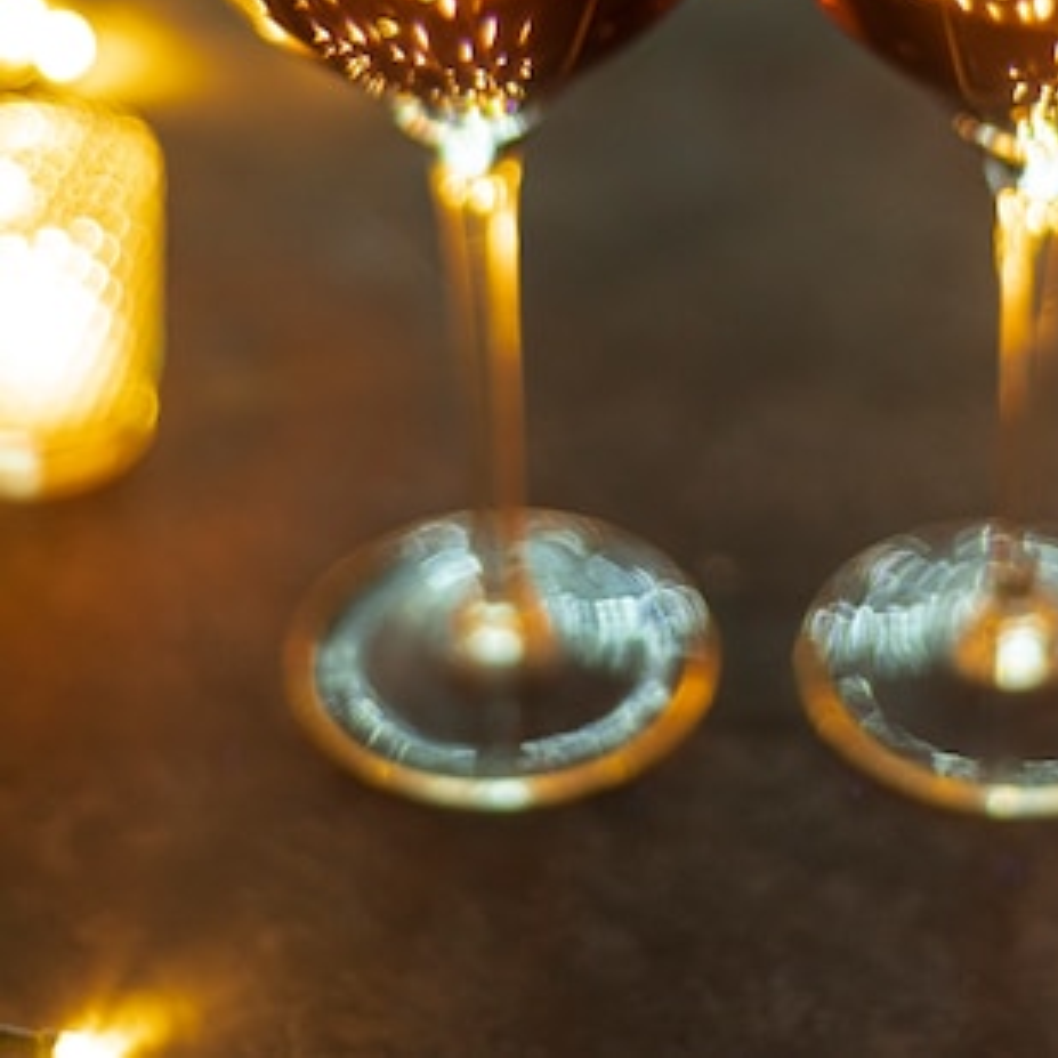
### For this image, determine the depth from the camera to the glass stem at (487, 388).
721 mm

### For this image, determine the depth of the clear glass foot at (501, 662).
720 mm

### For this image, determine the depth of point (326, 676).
696 mm

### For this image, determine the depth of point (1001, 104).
685 mm

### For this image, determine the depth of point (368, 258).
771 mm

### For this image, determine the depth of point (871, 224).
776 mm

